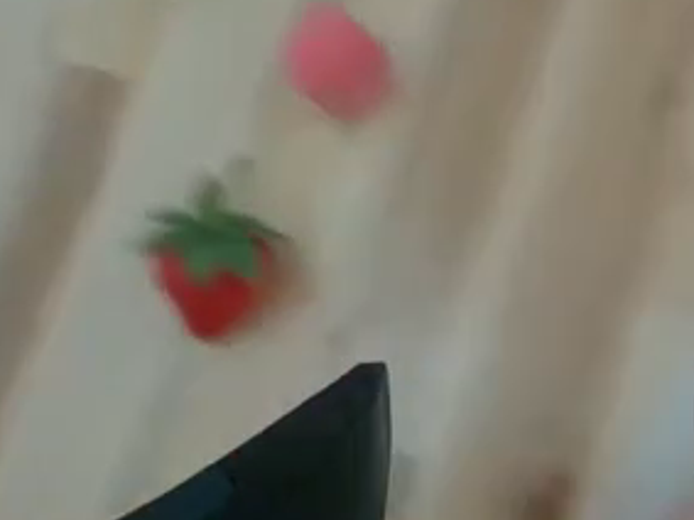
Q: To set a block down between the small pink-red ball @ (337,60) and the green cap @ (212,268) in the image, which side of the small pink-red ball @ (337,60) should it go on, right or left?
A: Left.
Q: Dragging a cursor across the photo from the right edge to the left edge, which would it pass first, the green cap @ (212,268) or the small pink-red ball @ (337,60)?
A: The small pink-red ball.
